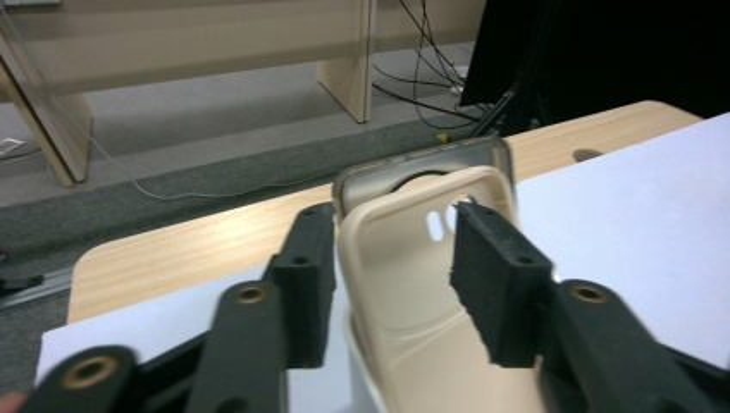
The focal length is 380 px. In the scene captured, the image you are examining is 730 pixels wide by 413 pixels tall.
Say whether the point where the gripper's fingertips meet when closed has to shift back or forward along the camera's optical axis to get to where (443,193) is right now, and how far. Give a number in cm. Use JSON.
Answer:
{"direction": "forward", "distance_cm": 3.3}

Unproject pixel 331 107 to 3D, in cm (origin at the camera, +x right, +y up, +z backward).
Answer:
(-16.9, 50.2, -189.4)

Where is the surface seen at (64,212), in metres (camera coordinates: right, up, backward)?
(-1.036, -0.021, -1.277)

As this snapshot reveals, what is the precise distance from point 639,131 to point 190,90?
80.13 inches

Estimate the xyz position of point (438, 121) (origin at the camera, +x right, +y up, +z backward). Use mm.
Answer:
(359, 417, -1826)

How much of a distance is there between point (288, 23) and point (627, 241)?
1.357m

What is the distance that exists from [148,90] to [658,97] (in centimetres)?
219.4

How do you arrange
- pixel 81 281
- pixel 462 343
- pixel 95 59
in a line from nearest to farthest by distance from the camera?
pixel 462 343
pixel 81 281
pixel 95 59

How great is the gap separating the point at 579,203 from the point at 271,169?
127.4cm

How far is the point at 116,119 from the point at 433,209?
6.639 feet

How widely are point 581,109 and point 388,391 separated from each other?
1.416 meters

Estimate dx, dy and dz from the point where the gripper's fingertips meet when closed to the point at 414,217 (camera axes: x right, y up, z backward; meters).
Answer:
(0.009, 0.003, -0.029)

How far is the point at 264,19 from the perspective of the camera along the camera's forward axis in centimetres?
132.2

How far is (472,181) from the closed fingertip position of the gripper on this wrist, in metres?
0.055

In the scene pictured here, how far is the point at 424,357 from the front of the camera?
148 millimetres

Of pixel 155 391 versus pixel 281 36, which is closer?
pixel 155 391

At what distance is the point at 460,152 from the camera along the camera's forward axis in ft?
0.508

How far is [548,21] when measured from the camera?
4.032ft

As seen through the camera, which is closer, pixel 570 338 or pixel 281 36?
pixel 570 338

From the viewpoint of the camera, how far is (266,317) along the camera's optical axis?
0.211 feet

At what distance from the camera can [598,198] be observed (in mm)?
366

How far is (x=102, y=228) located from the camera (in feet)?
4.023

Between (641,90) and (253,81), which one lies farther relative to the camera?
(253,81)

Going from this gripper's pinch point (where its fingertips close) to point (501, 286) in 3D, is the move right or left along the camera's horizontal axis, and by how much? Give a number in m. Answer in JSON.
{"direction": "right", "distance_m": 0.018}

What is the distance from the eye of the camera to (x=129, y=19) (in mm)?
1158

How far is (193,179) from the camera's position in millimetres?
1420

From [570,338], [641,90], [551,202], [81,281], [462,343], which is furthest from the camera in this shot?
[641,90]
